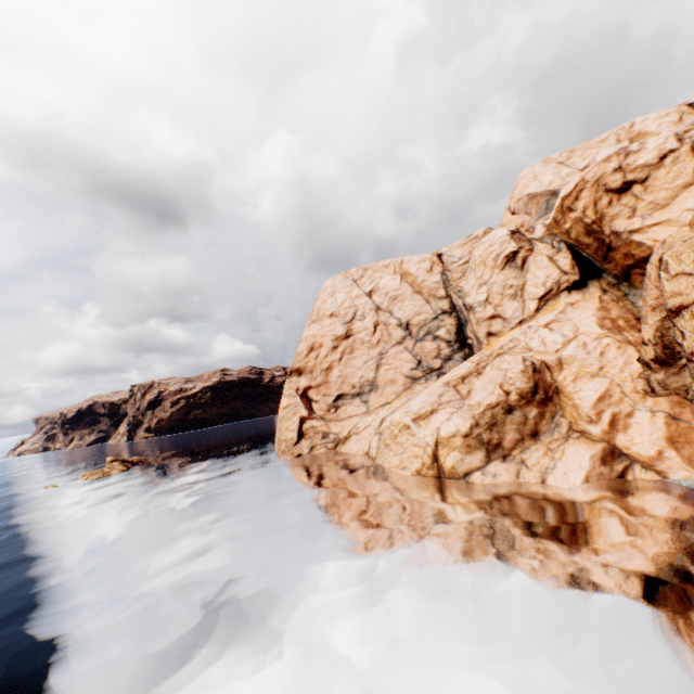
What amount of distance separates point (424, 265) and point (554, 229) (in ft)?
66.4

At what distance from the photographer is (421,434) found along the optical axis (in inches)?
1150

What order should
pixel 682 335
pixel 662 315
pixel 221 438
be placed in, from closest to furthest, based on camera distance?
1. pixel 682 335
2. pixel 662 315
3. pixel 221 438

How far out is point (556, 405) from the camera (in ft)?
85.6

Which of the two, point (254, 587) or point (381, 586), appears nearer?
point (381, 586)

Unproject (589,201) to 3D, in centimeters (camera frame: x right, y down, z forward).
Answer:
(2305, -1387, 3300)

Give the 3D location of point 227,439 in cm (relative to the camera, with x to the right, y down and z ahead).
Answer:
(-2292, 1773, 6638)

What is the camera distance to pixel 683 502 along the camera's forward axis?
17438 millimetres

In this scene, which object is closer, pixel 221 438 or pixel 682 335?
pixel 682 335

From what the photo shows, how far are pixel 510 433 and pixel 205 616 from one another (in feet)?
71.1

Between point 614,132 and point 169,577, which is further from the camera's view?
point 614,132

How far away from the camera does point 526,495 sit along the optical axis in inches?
836

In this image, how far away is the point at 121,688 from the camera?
1177cm

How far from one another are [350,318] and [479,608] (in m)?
48.1

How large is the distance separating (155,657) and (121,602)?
18.2ft

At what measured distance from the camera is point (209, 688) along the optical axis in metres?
11.2

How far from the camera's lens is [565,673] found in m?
9.68

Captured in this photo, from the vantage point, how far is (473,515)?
19688 mm

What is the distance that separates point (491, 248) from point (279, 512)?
120 feet

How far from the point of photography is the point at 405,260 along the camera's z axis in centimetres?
5647

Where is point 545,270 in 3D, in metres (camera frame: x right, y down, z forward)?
(20.23, -7.77, 35.28)

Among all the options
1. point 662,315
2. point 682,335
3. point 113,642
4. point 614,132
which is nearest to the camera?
point 113,642

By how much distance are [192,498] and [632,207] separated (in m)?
48.2
